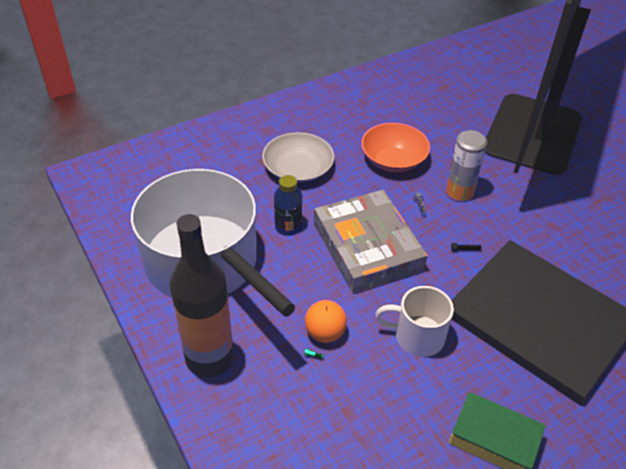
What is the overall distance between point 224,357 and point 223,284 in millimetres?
152

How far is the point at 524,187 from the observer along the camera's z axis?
137.6 centimetres

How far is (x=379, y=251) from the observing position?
47.26 inches

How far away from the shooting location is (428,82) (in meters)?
1.601

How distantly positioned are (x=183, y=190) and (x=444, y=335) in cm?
51.1

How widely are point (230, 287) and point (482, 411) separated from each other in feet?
1.457

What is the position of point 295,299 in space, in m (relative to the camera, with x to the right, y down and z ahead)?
(-0.028, 0.108, 1.182)

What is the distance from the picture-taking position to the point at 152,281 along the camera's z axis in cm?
119.0

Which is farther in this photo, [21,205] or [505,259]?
[21,205]

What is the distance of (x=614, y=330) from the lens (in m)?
1.123

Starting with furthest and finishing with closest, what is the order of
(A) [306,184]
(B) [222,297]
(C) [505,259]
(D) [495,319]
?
1. (A) [306,184]
2. (C) [505,259]
3. (D) [495,319]
4. (B) [222,297]

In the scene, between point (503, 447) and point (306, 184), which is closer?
point (503, 447)

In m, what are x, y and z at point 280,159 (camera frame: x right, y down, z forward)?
(-0.065, -0.148, 1.408)

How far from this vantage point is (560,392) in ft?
3.515

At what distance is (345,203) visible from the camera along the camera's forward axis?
50.23 inches

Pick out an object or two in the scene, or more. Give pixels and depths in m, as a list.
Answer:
- monitor (517,107): 1.528 m
- pot (219,229): 1.280 m
- bottle (288,206): 1.222 m
- box (543,319): 1.134 m

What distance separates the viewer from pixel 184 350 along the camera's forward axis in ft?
3.448

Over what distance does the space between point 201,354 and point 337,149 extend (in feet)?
1.892
